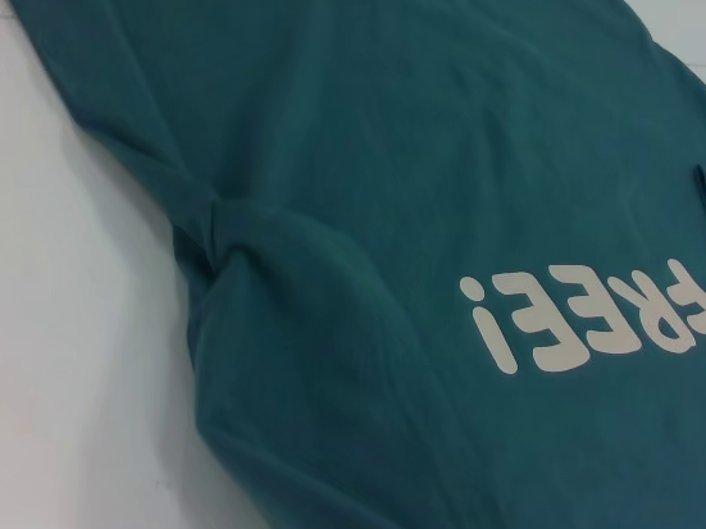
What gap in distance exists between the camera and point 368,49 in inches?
17.98

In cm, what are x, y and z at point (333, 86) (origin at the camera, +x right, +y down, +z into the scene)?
(-1.0, -9.6, 41.8)

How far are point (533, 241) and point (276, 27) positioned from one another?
18.2cm

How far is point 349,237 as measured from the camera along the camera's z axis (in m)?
0.348

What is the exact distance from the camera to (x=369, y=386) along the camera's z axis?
0.292 metres

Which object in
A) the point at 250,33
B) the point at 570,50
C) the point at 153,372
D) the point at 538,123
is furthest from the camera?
the point at 570,50

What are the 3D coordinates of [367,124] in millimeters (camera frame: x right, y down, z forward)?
(7, -73, 409)

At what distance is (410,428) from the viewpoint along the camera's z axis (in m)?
0.288

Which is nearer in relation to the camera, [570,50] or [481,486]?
[481,486]

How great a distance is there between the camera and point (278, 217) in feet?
1.055

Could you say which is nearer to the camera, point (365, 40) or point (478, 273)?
point (478, 273)

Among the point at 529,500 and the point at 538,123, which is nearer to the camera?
the point at 529,500

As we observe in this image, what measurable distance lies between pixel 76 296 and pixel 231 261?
57mm

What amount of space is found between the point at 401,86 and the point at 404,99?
0.011m

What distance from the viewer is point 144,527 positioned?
0.782 ft

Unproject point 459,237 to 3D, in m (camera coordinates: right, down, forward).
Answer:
(0.052, -0.013, 0.380)

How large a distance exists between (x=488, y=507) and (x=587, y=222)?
0.204 m

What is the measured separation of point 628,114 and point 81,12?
0.357m

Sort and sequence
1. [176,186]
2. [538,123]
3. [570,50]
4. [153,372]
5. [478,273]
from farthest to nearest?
[570,50] → [538,123] → [478,273] → [176,186] → [153,372]

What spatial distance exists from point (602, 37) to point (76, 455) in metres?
0.507

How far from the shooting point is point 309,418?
10.90 inches

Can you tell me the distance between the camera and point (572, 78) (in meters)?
0.538

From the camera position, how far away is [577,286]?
1.294ft
